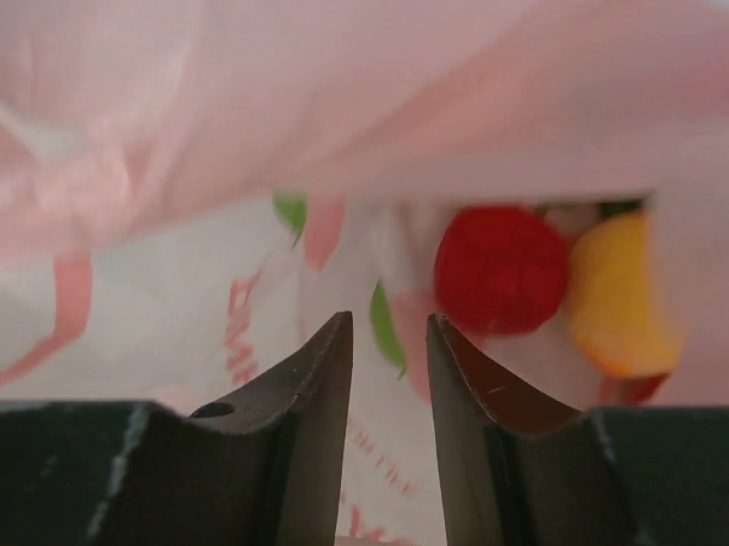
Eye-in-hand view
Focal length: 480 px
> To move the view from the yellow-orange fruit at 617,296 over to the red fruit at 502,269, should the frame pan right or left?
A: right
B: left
B
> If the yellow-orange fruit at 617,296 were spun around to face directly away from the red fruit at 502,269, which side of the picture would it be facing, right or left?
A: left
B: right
B
